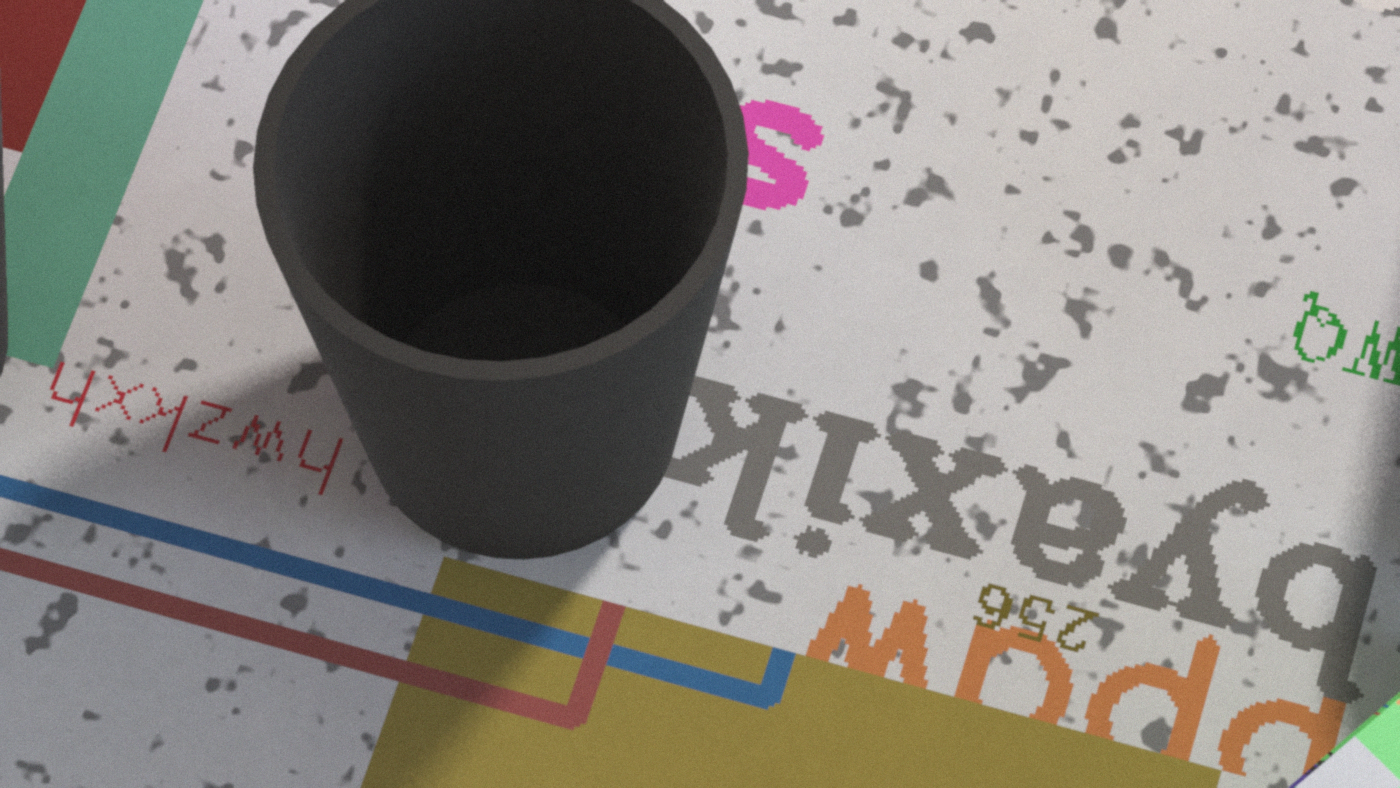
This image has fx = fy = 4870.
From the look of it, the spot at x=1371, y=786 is 658 mm from the camera.
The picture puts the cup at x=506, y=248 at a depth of 763 mm.
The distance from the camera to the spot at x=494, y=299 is 770 mm.
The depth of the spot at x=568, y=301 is 770 mm.
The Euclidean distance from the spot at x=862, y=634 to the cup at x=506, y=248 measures 83 mm.
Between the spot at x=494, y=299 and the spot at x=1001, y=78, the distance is 92 mm.
